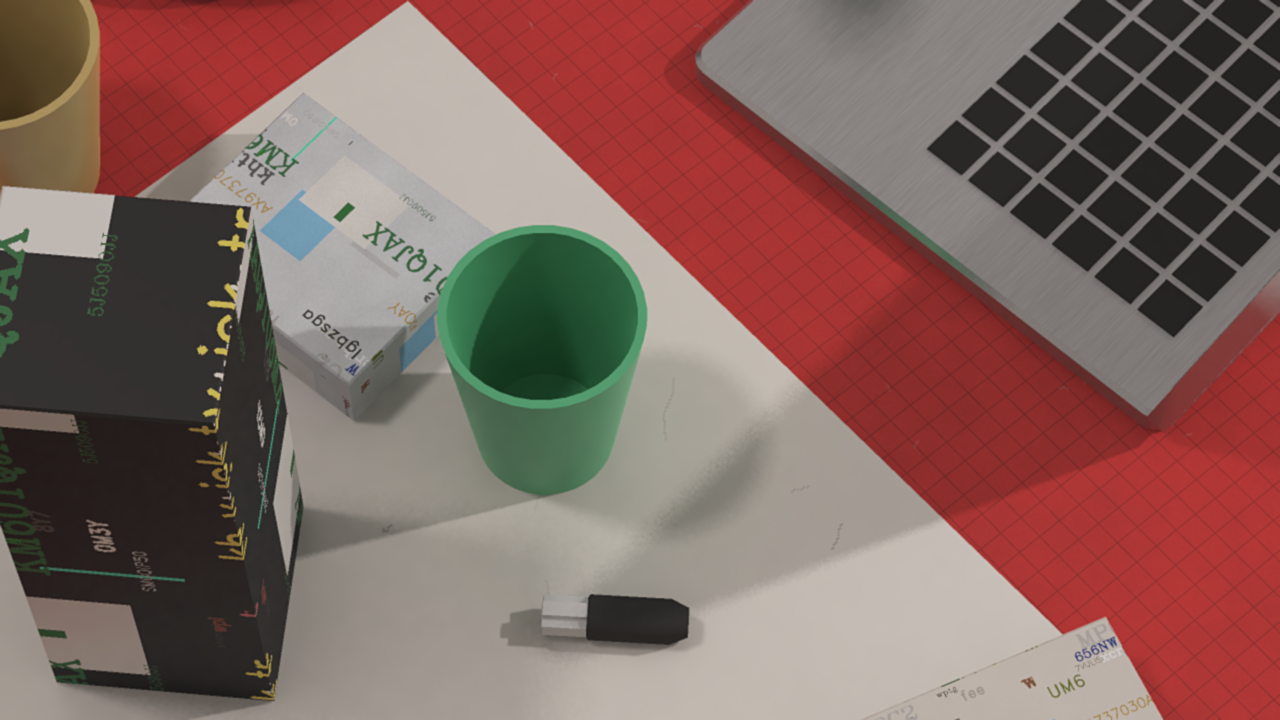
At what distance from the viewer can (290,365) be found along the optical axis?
116.2 centimetres

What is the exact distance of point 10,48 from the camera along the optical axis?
3.879 ft

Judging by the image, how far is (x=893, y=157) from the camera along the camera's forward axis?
3.930ft

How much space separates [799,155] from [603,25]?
91 millimetres

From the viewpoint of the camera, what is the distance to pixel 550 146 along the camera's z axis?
1212 mm

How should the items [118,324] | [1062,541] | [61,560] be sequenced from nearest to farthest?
[118,324] < [61,560] < [1062,541]

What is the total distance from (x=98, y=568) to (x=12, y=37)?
23.6 cm

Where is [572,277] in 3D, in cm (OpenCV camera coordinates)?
(-2.2, -2.7, 111.7)

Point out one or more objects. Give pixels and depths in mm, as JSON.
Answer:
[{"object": "plug", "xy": [615, 618], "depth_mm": 1111}, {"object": "box", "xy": [344, 251], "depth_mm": 1159}]

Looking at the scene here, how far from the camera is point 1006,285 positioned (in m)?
1.174

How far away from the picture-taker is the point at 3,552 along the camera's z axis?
1134mm

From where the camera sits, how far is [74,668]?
3.608 feet

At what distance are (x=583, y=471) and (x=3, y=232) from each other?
24.7 cm

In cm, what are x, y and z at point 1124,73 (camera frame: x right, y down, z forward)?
(17.3, -10.2, 121.4)

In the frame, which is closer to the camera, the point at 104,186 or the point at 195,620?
the point at 195,620

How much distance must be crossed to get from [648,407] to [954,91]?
164mm

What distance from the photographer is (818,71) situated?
3.985ft

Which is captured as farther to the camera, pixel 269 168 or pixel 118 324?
pixel 269 168
